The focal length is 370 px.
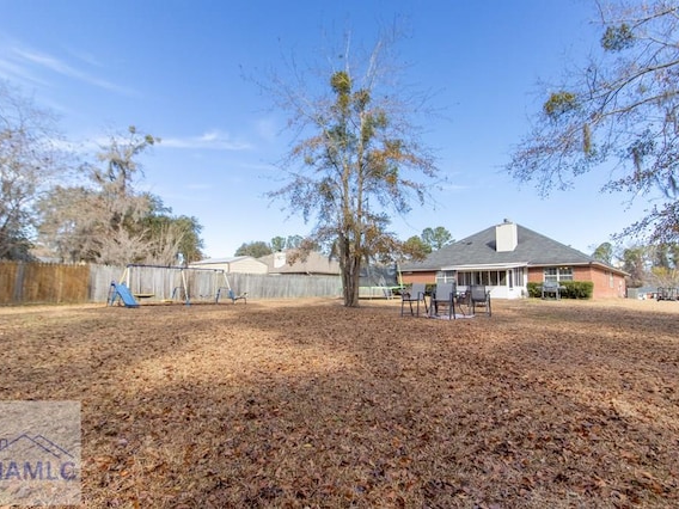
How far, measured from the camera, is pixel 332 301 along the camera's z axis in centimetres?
1959

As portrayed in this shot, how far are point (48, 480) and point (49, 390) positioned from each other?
80.9 inches

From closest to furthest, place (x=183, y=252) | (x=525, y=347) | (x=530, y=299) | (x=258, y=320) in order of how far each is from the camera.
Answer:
1. (x=525, y=347)
2. (x=258, y=320)
3. (x=530, y=299)
4. (x=183, y=252)

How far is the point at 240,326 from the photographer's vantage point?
8646 millimetres

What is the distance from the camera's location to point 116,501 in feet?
6.67

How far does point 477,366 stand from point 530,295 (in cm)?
2137

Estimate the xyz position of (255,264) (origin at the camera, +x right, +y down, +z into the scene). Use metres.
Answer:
(-9.04, 1.10, 40.34)

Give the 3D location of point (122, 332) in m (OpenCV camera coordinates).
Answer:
(-4.40, 1.59, 7.71)

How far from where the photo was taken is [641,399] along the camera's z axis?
134 inches

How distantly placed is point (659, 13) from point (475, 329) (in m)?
7.34

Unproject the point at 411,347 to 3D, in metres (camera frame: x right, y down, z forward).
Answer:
(1.21, 1.54, 6.09)

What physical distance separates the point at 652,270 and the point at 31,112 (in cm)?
5976

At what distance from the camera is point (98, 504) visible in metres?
2.00

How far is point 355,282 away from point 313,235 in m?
2.53

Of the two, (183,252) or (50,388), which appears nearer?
(50,388)

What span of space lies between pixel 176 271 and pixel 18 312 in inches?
295

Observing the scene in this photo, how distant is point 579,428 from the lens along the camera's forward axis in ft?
9.22

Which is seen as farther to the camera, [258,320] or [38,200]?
[38,200]

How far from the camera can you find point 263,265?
1644 inches

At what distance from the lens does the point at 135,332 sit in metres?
7.75

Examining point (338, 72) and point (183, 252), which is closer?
point (338, 72)

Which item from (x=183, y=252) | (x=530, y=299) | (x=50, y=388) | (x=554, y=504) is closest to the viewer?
(x=554, y=504)

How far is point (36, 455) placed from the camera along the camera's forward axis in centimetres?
255
